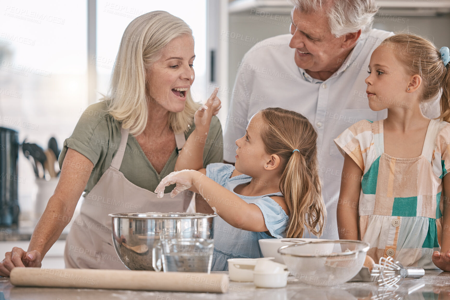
Looking at this photo, what's the depth of the stainless steel mixing bowl at column 152, row 231?
[1] 2.41 meters
[2] 1.15 meters
[3] 5.04 meters
2

Does the rolling pin sit beyond the 2 meters mark from the camera?
[1] Yes
[2] No
2

Depth of the point at column 222, row 206 from the viewer?
[1] 0.94 meters
[2] 1.40 meters
2

Of the wire whisk and the point at column 143, row 64, which one is farther from the camera?
[1] the point at column 143, row 64
[2] the wire whisk
1

Is the point at column 238, row 248 in excess of 1 meter from the lens?
[1] Yes
[2] No
1

How far from the camera would you say the point at column 310, row 168 is?
[1] 4.04 meters
[2] 1.58 meters
[3] 2.53 meters
2

Any idea how far the rolling pin at column 119, row 279 is from the stainless steel mixing bowl at column 152, row 231?
[1] 0.11 meters
[2] 0.18 meters
1

